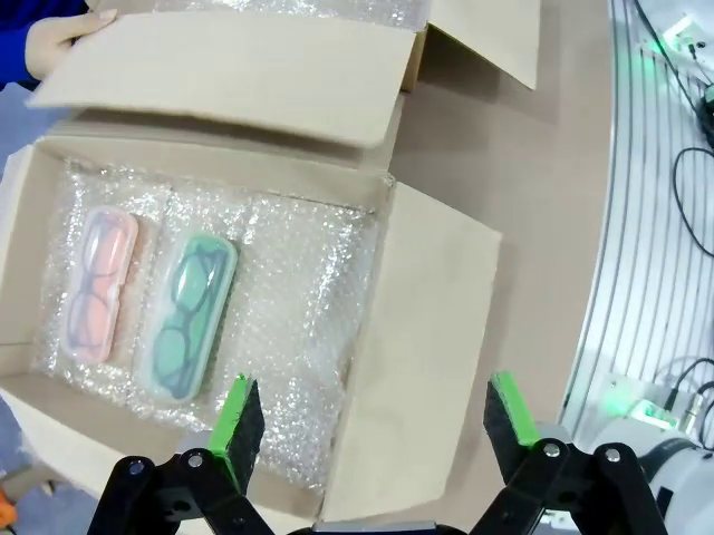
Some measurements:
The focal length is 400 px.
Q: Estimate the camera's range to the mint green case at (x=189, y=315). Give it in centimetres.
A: 35.0 cm.
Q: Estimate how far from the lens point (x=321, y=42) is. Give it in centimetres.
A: 28.5 cm.
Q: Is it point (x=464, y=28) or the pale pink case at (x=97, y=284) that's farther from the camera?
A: The pale pink case at (x=97, y=284).
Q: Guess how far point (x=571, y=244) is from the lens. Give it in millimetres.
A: 366 mm.
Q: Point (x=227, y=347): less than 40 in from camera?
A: Yep.
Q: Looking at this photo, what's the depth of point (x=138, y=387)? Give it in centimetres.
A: 36.7 cm.
